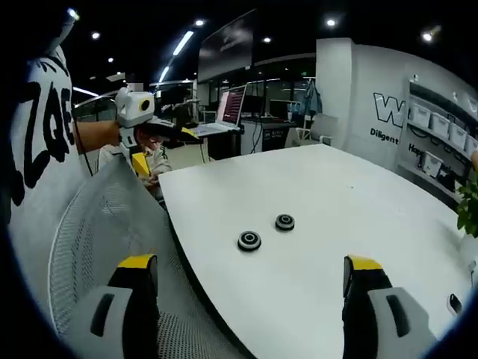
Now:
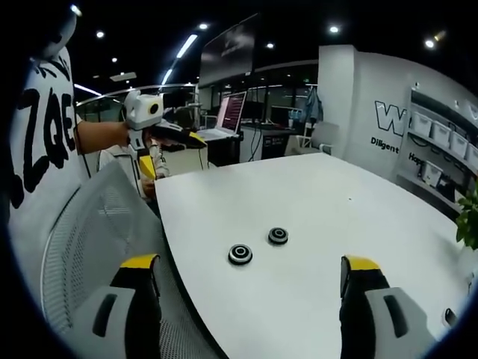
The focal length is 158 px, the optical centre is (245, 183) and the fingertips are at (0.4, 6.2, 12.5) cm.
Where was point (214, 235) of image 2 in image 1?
[222, 223]
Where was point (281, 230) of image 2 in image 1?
[287, 217]
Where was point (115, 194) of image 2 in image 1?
[119, 191]
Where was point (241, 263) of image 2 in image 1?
[250, 249]
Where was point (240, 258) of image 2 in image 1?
[249, 244]
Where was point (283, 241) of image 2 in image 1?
[290, 228]
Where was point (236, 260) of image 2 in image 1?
[245, 247]
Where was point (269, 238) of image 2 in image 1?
[276, 225]
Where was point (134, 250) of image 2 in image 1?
[141, 244]
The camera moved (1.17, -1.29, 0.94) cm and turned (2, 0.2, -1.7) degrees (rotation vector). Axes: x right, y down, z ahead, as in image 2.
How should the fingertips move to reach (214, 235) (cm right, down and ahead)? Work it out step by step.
Match in image 1: (222, 223)
Lens distortion: small
With the camera's turn undone = (222, 223) rotated by (-2, -0.2, 1.7) degrees = (220, 228)
Shift in y = 228 − 235 = -7 px, too small to triangulate
Depth ≈ 33.3 cm
Right of the camera ≈ -6.9 cm
Down from the camera ≈ 11.4 cm
From the fingertips = (right, down, depth) − fingertips = (-6.9, 11.4, 33.3) − (0.4, 6.2, 12.5) = (-7.3, 5.2, 20.8) cm
If I closed now, would that point be between the fingertips? no
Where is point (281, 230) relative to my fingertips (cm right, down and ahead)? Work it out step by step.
Match in image 1: (287, 217)
Lens distortion: small
With the camera's turn undone = (287, 217) rotated by (-2, -0.2, 1.7) degrees = (286, 224)
Shift in y = 224 − 230 = -6 px, too small to triangulate
Depth ≈ 32.9 cm
Right of the camera ≈ 7.7 cm
Down from the camera ≈ 10.2 cm
From the fingertips = (right, down, depth) − fingertips = (7.7, 10.2, 32.9) − (0.4, 6.2, 12.5) = (7.3, 4.0, 20.4) cm
If I closed now, would that point be between the fingertips? no
